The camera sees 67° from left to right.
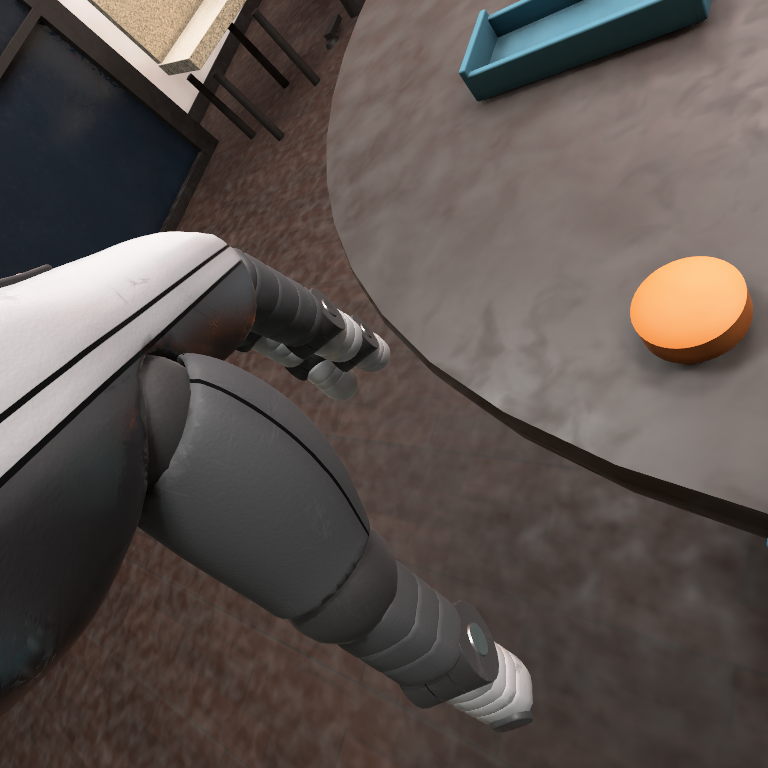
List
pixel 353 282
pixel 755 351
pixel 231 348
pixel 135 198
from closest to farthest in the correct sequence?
pixel 231 348 → pixel 755 351 → pixel 353 282 → pixel 135 198

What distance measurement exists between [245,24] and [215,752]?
417.8 centimetres

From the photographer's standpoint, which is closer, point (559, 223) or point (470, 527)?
point (559, 223)

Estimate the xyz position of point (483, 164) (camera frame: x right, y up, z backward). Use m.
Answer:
(0.084, 0.185, -0.484)

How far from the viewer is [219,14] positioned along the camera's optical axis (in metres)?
2.378

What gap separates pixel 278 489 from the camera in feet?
0.283

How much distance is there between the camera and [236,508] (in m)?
0.084

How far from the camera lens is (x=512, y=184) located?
1.482 feet

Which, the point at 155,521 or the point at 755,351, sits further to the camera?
the point at 755,351

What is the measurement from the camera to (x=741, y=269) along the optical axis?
0.311m

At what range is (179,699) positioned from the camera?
1.565m

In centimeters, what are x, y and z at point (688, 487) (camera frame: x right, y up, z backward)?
(14.9, -5.1, -28.1)

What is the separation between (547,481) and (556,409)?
876mm

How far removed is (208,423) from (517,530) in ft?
3.808

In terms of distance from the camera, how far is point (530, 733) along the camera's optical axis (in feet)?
3.258

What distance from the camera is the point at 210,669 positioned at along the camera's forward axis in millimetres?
1540

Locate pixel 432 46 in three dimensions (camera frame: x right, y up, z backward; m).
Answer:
(0.053, 0.367, -0.623)

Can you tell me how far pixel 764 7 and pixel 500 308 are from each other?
0.256 metres

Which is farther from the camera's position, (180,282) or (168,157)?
(168,157)

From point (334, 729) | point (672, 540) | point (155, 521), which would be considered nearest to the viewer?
point (155, 521)

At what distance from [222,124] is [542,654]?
3.325m

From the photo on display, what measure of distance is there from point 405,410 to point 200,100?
3.102 metres

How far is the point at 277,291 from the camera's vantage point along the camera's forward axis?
0.484ft
